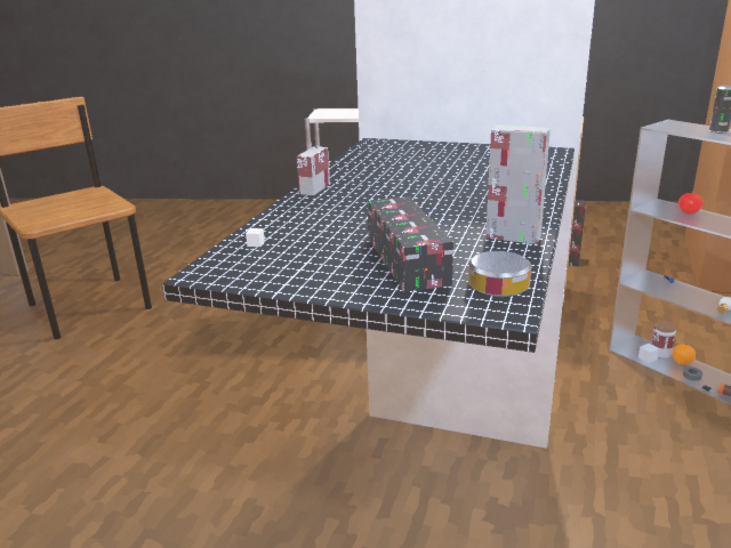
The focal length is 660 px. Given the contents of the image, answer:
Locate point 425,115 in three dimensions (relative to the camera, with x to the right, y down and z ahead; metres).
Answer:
(0.151, -0.398, 1.664)

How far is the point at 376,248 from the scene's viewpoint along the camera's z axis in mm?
1045

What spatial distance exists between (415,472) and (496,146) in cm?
115.7

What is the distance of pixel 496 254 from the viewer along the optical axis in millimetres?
937

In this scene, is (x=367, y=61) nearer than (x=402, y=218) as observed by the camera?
No

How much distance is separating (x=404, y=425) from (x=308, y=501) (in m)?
0.42

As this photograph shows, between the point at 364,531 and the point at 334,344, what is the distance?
0.94m

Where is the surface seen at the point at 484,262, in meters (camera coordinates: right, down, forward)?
(0.165, -0.017, 0.913)

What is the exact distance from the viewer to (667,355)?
2351 mm

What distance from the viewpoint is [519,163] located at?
101.2cm

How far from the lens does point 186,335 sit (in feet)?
8.65

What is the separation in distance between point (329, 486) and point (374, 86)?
42.92 inches

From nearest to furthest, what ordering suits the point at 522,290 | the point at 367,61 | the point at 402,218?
1. the point at 522,290
2. the point at 402,218
3. the point at 367,61

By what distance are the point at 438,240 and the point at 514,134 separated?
226 millimetres

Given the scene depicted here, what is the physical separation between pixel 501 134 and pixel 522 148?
0.04 m

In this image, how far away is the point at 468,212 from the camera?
119.6cm

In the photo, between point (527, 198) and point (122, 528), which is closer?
point (527, 198)

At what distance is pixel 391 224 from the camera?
96.6 cm

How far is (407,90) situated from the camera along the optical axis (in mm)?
1653

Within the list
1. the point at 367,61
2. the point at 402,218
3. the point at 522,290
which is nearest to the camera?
the point at 522,290

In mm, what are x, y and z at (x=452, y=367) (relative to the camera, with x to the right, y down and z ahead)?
(258, 274, 1947)

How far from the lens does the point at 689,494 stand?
5.813 feet
